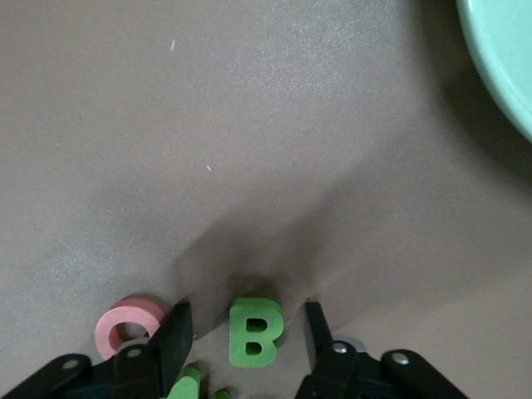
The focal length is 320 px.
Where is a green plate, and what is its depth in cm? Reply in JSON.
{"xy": [495, 25], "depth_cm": 12.4}
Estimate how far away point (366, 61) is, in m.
0.133
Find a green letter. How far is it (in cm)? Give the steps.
Location: (255, 317)
Endpoints: (229, 332), (281, 332)
Size in the image = 281 - 229 = 52 px
Real size ≈ 2.4 cm
Distance from the camera = focal length · real size / size in the image = 320 · 2.4 / 52 = 14.8 cm
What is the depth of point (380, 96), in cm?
13.5
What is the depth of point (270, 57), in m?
0.133
